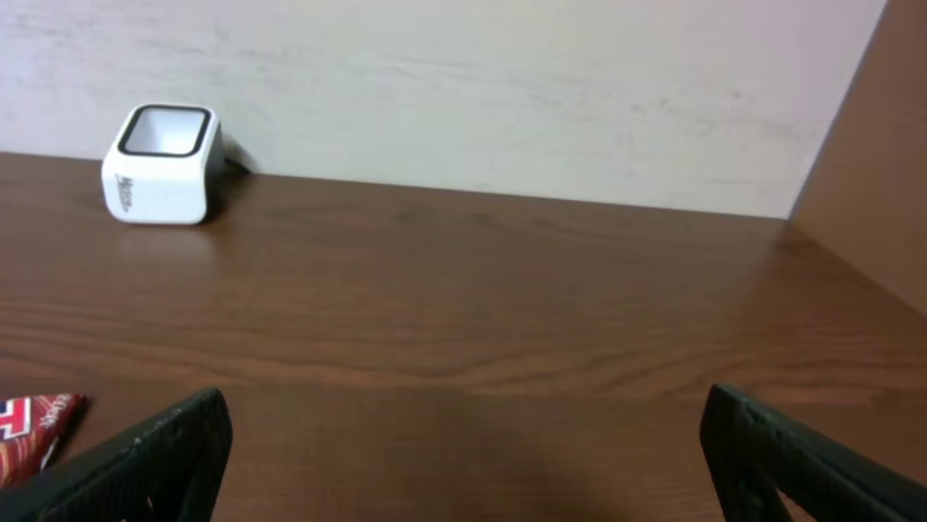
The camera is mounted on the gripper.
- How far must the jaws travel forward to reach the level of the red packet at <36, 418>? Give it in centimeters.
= 11.0
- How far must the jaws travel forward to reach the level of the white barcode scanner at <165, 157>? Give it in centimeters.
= 35.2
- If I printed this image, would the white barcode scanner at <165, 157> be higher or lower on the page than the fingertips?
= higher
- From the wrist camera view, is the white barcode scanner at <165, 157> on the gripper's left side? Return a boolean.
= true
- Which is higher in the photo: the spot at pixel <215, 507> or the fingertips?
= the fingertips
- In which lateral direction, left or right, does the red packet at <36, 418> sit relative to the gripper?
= left
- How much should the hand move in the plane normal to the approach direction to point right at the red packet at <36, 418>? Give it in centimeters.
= left 21.7; down 10.2
